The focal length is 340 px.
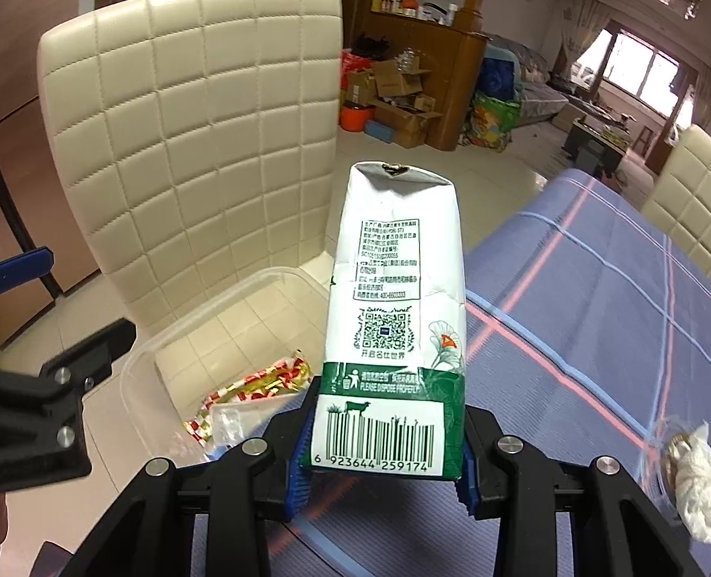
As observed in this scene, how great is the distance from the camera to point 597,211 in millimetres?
334

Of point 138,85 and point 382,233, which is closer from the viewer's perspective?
point 382,233

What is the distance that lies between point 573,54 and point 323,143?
590.7cm

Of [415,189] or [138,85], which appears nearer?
[415,189]

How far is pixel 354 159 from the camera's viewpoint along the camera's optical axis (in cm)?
186.0

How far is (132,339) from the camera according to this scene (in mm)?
126

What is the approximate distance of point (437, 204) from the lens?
4.23 inches

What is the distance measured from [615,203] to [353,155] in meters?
1.705

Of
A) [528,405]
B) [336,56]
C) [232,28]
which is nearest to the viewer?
[528,405]

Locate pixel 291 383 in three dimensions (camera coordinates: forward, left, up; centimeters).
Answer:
(43.4, 8.7, -12.7)

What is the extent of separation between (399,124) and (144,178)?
195.7cm

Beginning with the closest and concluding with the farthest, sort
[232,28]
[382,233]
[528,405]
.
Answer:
[382,233] → [528,405] → [232,28]

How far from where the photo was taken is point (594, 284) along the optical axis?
240 mm

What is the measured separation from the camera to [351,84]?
192.3 cm

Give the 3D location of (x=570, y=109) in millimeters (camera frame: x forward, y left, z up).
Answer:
(3166, -2672, 2338)

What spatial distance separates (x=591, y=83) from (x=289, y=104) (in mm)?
5989

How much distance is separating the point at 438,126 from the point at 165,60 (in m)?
2.072

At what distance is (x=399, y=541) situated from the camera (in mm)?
115

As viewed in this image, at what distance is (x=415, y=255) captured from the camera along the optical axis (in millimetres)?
98

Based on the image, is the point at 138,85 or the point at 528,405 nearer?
the point at 528,405

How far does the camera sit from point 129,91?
24.2 cm

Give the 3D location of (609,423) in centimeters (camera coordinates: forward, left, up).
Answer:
(15.6, -16.1, -8.7)

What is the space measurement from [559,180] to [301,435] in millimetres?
467
